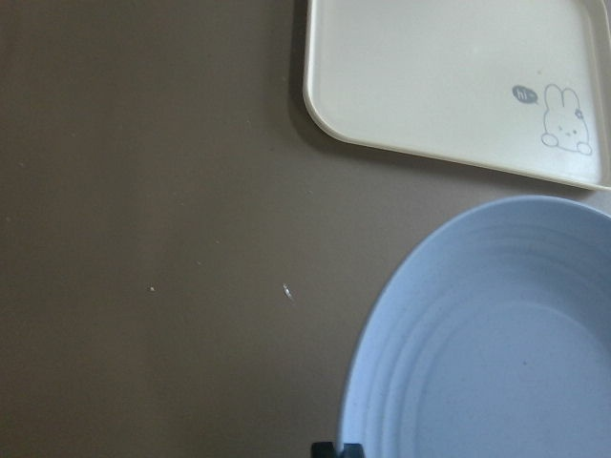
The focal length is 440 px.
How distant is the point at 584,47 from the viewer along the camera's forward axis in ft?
1.318

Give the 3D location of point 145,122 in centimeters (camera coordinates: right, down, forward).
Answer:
(-9.1, -6.2, 25.1)

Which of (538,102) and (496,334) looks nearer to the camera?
(496,334)

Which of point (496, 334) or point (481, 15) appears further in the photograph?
point (481, 15)

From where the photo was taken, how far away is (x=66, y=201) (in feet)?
0.751

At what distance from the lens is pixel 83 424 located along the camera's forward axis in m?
0.210

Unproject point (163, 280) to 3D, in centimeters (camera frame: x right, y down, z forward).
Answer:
(-7.6, 2.6, 23.7)

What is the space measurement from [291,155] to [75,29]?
141 millimetres

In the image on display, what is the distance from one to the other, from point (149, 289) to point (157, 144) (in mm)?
82

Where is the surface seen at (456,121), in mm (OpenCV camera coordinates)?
(112, -81, 328)

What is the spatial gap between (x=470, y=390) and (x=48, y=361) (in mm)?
193

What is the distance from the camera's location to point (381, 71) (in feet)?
1.033

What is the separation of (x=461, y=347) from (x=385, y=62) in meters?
0.215

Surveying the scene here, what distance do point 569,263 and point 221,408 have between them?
183 millimetres

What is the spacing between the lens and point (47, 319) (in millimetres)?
215

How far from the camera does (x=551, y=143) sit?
35.8 centimetres

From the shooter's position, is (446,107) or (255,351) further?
(446,107)

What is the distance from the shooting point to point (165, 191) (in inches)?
9.72

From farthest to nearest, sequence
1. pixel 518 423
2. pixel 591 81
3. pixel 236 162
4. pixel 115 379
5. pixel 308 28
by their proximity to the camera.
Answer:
pixel 591 81 > pixel 308 28 > pixel 236 162 > pixel 115 379 > pixel 518 423

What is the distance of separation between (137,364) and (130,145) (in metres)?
0.118

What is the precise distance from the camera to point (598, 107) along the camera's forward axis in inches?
15.34

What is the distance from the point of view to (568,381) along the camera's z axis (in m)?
0.197

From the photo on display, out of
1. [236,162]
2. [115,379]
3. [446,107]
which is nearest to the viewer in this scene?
[115,379]
